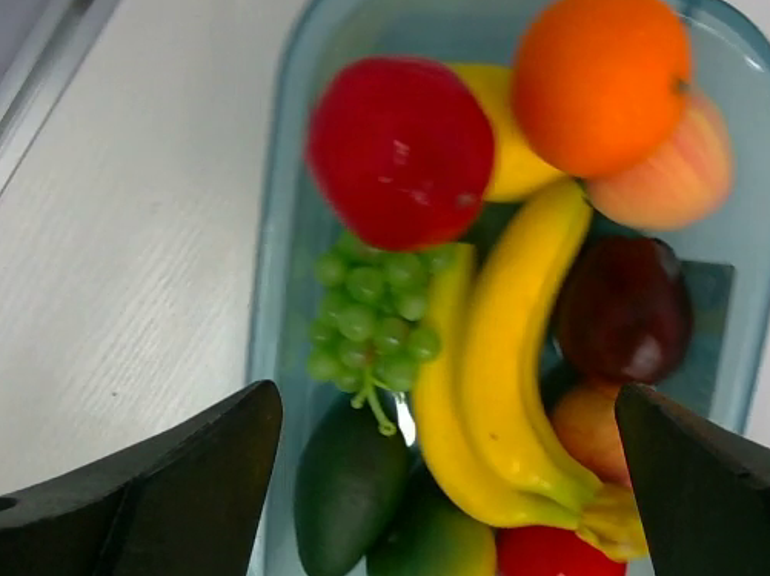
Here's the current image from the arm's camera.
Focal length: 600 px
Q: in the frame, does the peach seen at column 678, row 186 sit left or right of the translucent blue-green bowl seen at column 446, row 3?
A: right
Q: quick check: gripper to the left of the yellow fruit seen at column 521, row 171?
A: yes
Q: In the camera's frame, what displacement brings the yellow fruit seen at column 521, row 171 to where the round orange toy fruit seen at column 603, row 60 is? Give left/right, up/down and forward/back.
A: 2.3 centimeters to the right, 2.3 centimeters up, 7.2 centimeters back
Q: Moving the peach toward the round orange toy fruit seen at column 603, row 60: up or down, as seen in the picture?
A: up
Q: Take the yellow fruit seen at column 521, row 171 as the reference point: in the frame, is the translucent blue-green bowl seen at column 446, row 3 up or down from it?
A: up
